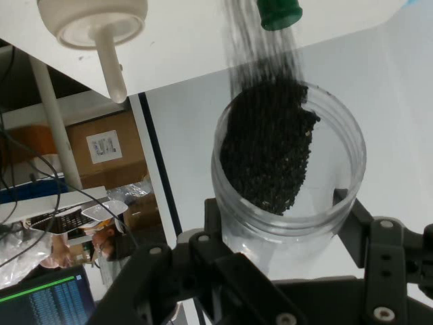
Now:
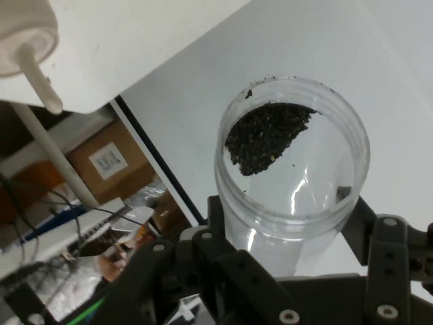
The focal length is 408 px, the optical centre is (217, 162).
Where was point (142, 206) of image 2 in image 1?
[119, 200]
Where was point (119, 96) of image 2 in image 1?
[143, 93]
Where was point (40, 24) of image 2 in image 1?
[135, 12]
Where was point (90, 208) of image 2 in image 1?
[74, 188]
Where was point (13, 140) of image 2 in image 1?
[17, 94]
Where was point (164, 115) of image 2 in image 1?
[177, 123]
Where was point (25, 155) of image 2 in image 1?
[26, 113]
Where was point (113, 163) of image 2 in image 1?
[108, 150]
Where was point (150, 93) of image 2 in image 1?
[171, 98]
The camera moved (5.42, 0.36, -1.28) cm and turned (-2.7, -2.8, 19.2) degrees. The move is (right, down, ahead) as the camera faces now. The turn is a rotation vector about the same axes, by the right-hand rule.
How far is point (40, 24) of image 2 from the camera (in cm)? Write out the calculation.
Same point in image 1: (135, 12)
Lens distortion: small
Corrected for the turn = (135, 12) rotated by (2.7, 2.8, -19.2) degrees = (106, 24)
Parallax in x = 106 - 40 = 66 px
Pixels from centre = 106 - 217 = -111 px
Depth = (focal length × move right - pixels from centre × move ahead) / parallax = (408 × 5.42 - (-111) × (-1.28)) / 66 = (2211.36 - 142.08) / 66 = 2069.28 / 66 = 31.4 cm
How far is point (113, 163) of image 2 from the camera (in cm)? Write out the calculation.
Same point in image 1: (108, 150)
Lens distortion: small
Corrected for the turn = (108, 150) rotated by (2.7, 2.8, -19.2) degrees = (128, 164)
Parallax in x = 128 - 113 = 15 px
Pixels from centre = 128 - 217 = -89 px
Depth = (focal length × move right - pixels from centre × move ahead) / parallax = (408 × 5.42 - (-89) × (-1.28)) / 15 = (2211.36 - 113.92) / 15 = 2097.44 / 15 = 139.8 cm
